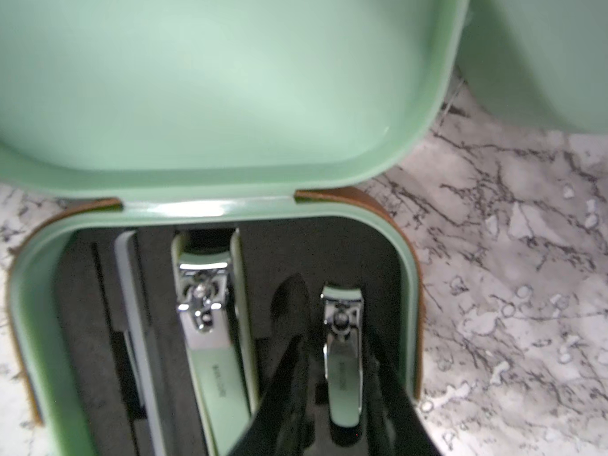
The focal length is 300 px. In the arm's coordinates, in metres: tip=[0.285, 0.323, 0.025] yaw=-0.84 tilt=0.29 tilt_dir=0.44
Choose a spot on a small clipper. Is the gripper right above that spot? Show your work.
Small clipper: at (341, 371)
Where the gripper would land: (339, 357)
Error right in the image ≈ 0.000 m
Error up in the image ≈ -0.004 m
Image right, in the arm's axes = (cos(yaw), sin(yaw)) = (cos(-0.84), sin(-0.84)) = (0.667, -0.745)
Image up, in the arm's axes = (-sin(yaw), cos(yaw)) = (0.745, 0.667)
Move = error right × image right + error up × image up = 0.000 × (0.667, -0.745) + (-0.004) × (0.745, 0.667) = (-0.003, -0.003) m
New position = tip + move = (0.285, 0.323) + (-0.003, -0.003) = (0.282, 0.320) m
Length of the move = √((-0.003)² + (-0.003)²) = 0.004 m
Lined up (within 0.02 m)? 0.004 < 0.02, so yes
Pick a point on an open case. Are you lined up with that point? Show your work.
Open case: at (36, 296)
Where the gripper would land: (339, 357)
Error right in the image ≈ -0.081 m
Error up in the image ≈ 0.026 m
Image right, in the arm's axes = (cos(yaw), sin(yaw)) = (cos(-0.84), sin(-0.84)) = (0.667, -0.745)
Image up, in the arm's axes = (-sin(yaw), cos(yaw)) = (0.745, 0.667)
Move = error right × image right + error up × image up = -0.081 × (0.667, -0.745) + 0.026 × (0.745, 0.667) = (-0.035, 0.078) m
New position = tip + move = (0.285, 0.323) + (-0.035, 0.078) = (0.250, 0.401) m
Length of the move = √((-0.035)² + 0.078²) = 0.085 m
Lined up (within 0.02 m)? 0.085 ≥ 0.02, so no
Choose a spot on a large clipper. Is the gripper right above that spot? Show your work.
Large clipper: at (212, 343)
Where the gripper would land: (339, 357)
Error right in the image ≈ -0.037 m
Error up in the image ≈ 0.009 m
Image right, in the arm's axes = (cos(yaw), sin(yaw)) = (cos(-0.84), sin(-0.84)) = (0.667, -0.745)
Image up, in the arm's axes = (-sin(yaw), cos(yaw)) = (0.745, 0.667)
Move = error right × image right + error up × image up = -0.037 × (0.667, -0.745) + 0.009 × (0.745, 0.667) = (-0.018, 0.034) m
New position = tip + move = (0.285, 0.323) + (-0.018, 0.034) = (0.267, 0.357) m
Length of the move = √((-0.018)² + 0.034²) = 0.038 m
Lined up (within 0.02 m)? 0.038 ≥ 0.02, so no
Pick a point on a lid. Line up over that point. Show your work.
Lid: at (197, 42)
Where the gripper would land: (339, 357)
Error right in the image ≈ -0.028 m
Error up in the image ≈ 0.081 m
Image right, in the arm's axes = (cos(yaw), sin(yaw)) = (cos(-0.84), sin(-0.84)) = (0.667, -0.745)
Image up, in the arm's axes = (-sin(yaw), cos(yaw)) = (0.745, 0.667)
Move = error right × image right + error up × image up = -0.028 × (0.667, -0.745) + 0.081 × (0.745, 0.667) = (0.042, 0.075) m
New position = tip + move = (0.285, 0.323) + (0.042, 0.075) = (0.327, 0.398) m
Length of the move = √(0.042² + 0.075²) = 0.086 m
Lined up before moving (within 0.02 m)? 0.086 ≥ 0.02, so no
